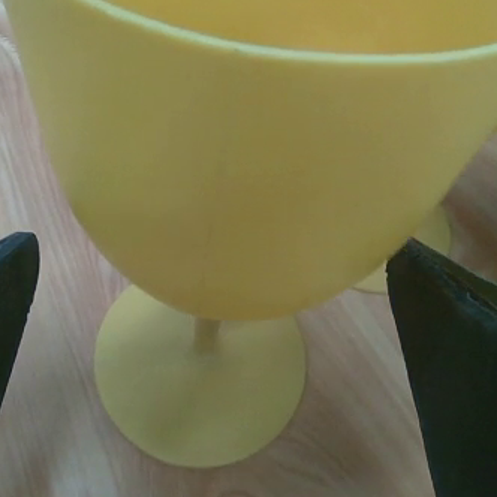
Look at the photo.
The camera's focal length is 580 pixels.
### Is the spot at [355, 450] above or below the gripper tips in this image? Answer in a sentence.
In the image, the spot at [355, 450] is below the gripper tips.

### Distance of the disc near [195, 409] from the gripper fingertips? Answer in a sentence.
From the end effector fingertips to the disc near [195, 409] it is 7.4 cm.

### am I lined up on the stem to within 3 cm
No

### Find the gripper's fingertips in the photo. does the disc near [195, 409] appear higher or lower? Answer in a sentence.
In the photo, the disc near [195, 409] appears lower than the gripper's fingertips.

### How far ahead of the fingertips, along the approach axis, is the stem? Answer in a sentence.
The stem lies ahead of the gripper tips, along the gripper axis, by 0.7 cm.

